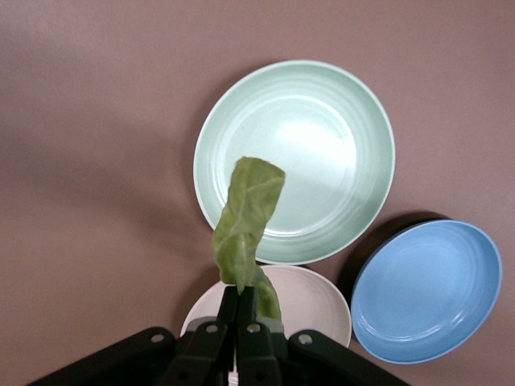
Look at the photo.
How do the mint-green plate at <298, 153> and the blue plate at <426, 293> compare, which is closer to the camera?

the mint-green plate

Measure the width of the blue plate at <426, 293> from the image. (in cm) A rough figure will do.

19 centimeters

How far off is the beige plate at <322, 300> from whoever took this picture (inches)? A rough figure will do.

14 inches

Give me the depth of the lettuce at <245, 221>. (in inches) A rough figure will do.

6 inches

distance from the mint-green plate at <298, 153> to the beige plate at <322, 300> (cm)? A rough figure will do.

18 centimeters

